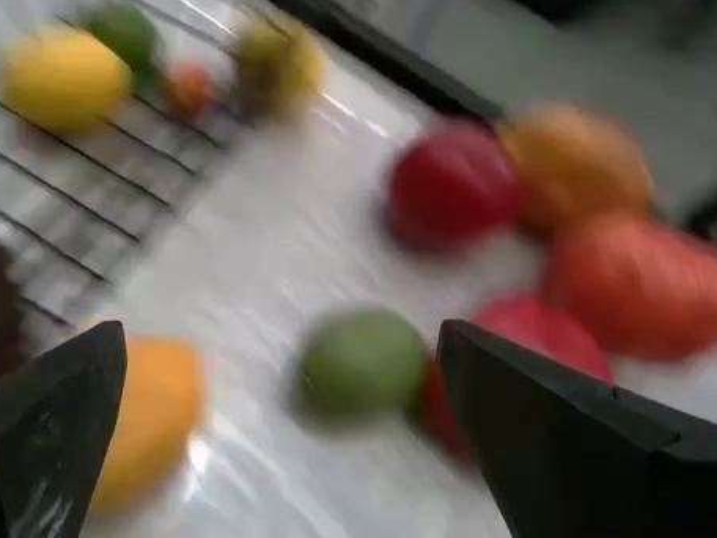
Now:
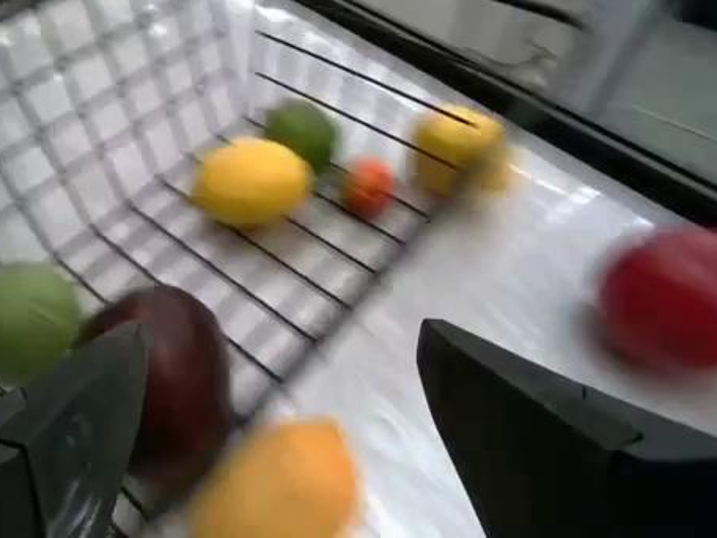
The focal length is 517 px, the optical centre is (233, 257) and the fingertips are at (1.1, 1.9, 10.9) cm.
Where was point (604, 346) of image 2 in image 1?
[393, 234]
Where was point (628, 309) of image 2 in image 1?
[410, 199]
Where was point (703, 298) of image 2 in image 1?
[466, 186]
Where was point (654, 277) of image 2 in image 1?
[431, 171]
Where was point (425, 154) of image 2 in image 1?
[240, 61]
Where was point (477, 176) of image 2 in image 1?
[287, 82]
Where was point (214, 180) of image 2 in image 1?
[24, 78]
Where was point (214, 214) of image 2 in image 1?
[27, 118]
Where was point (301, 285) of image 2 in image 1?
[123, 187]
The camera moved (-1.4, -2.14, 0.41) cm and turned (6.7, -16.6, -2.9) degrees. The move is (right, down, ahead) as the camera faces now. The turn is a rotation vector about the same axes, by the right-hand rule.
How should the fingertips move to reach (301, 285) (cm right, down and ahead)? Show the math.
In image 1: (123, 187)
Lens distortion: small
With the camera's turn undone = (123, 187) rotated by (-6.7, 16.6, 2.9) degrees = (277, 247)
Disparity in y = 247 − 285 = -38 px
Pixels from centre = 247 − 257 = -10 px
Depth = (focal length × move down − pixels from centre × move ahead) / disparity = (517 × (-2.14) − (-10) × 0.41) / (-38) = (-1106.38 − (-4.1)) / (-38) = -1102.28 / (-38) = 29.0 cm
Right of the camera = (x − centre x) × depth / focal length = (301 − 233) × 29.0 / 517 = 3.8 cm
Down from the camera = (y − centre y) × depth / focal length = (285 − 257) × 29.0 / 517 = 1.6 cm
From the fingertips = (right, down, depth) − fingertips = (3.8, 1.6, 29.0) − (1.1, 1.9, 10.9) = (2.7, -0.3, 18.1) cm
Is that point where the fingertips would close? no
